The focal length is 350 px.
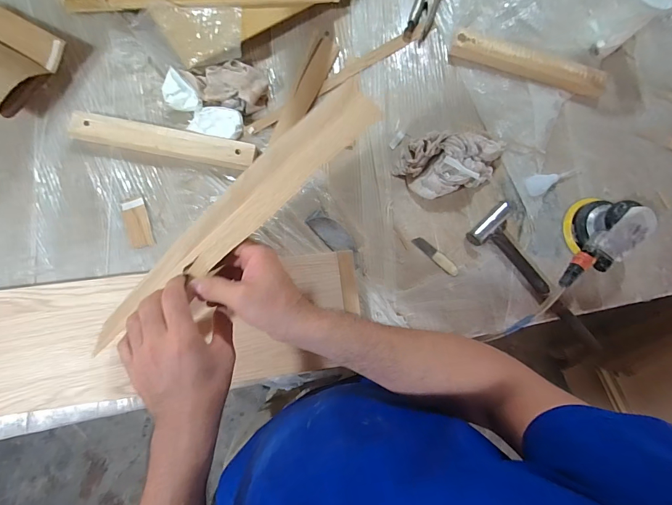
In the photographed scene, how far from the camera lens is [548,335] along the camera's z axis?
1.307 m

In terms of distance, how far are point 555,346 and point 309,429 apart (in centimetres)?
128.4

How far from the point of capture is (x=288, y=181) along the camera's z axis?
0.358m

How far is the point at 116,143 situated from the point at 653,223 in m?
0.863

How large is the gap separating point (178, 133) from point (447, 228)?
48.5cm

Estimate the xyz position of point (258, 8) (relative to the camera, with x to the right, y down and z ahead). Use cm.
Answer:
(-13.3, -42.0, 60.5)

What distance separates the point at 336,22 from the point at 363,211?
37.2 centimetres

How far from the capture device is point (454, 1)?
0.704m

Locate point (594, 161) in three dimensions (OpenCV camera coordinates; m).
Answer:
(0.498, -0.176, 0.677)

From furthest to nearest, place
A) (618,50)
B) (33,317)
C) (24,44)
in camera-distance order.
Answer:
(618,50) → (24,44) → (33,317)

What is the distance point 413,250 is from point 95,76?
0.625 m

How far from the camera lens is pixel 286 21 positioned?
0.644 metres

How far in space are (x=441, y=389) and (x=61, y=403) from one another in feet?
1.771

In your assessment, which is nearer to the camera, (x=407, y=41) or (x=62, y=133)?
(x=62, y=133)

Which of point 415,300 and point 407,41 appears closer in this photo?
point 415,300

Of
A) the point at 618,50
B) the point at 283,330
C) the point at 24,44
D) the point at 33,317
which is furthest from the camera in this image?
the point at 618,50

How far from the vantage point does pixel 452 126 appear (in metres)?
0.650

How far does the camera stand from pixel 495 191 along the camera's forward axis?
2.109 ft

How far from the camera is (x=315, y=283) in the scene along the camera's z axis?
552 millimetres

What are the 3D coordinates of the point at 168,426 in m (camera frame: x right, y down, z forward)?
(-0.157, 0.162, 0.327)

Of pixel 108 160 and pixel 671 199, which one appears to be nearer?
pixel 108 160

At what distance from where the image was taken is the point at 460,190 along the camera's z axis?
2.092 ft

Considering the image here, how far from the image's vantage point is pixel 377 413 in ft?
1.183
